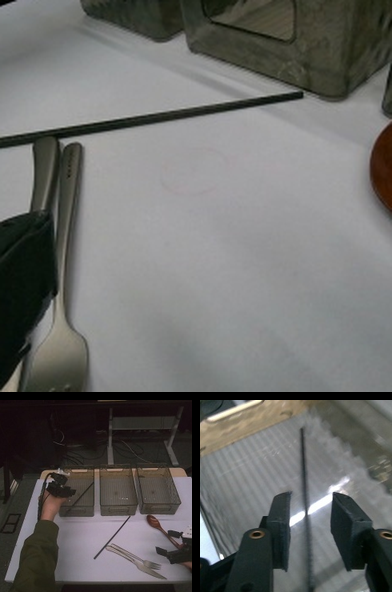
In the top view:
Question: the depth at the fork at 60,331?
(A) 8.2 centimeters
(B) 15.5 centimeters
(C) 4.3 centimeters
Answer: (B)

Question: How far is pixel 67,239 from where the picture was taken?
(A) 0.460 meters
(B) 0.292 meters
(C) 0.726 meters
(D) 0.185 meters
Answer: (D)

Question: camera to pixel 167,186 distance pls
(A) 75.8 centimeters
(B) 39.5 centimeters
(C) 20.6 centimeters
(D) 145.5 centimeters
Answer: (C)

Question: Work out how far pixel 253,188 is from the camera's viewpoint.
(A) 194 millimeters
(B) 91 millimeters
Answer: (A)

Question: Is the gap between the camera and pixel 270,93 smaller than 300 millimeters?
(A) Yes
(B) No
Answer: (A)

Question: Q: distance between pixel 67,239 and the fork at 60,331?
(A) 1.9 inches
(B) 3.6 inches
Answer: (A)

